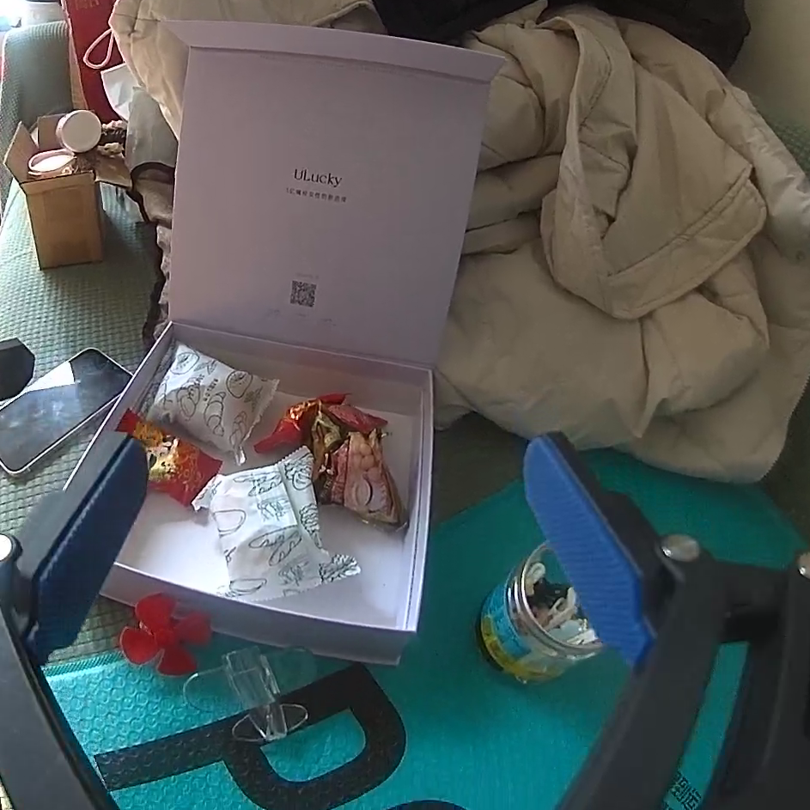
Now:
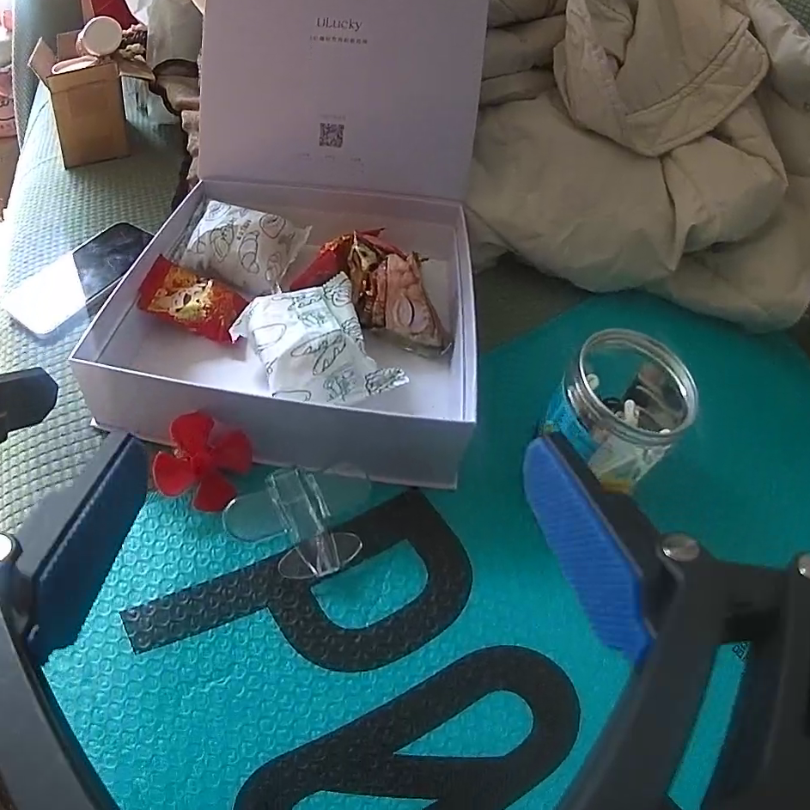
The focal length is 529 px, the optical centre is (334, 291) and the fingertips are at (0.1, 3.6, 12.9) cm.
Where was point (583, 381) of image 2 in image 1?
[521, 597]
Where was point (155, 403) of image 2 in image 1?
[121, 581]
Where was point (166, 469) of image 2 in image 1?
[132, 641]
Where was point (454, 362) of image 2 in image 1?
[407, 541]
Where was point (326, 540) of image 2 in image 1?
[275, 709]
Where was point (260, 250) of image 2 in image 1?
[226, 412]
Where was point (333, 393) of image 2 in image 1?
[288, 580]
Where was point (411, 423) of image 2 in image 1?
[357, 628]
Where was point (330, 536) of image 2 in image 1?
[279, 706]
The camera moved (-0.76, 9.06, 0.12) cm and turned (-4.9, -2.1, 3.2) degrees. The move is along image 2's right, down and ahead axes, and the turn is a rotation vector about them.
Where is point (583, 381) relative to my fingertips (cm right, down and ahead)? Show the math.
Same point in image 1: (521, 597)
Lens distortion: too large to triangulate
Depth ≈ 23.9 cm
Right of the camera ≈ 12.4 cm
Down from the camera ≈ 4.5 cm
From the fingertips = (right, down, depth) − fingertips = (12.4, 4.5, 23.9) − (0.1, 3.6, 12.9) = (12.3, 0.9, 11.0) cm
Between the fingers? no
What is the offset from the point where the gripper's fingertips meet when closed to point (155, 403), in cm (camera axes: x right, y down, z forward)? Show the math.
Same point in image 1: (121, 581)
Lens distortion: too large to triangulate
Depth ≈ 27.1 cm
Right of the camera ≈ -9.8 cm
Down from the camera ≈ 6.1 cm
From the fingertips = (right, down, depth) − fingertips = (-9.8, 6.1, 27.1) − (0.1, 3.6, 12.9) = (-9.9, 2.5, 14.2) cm
Between the fingers? no
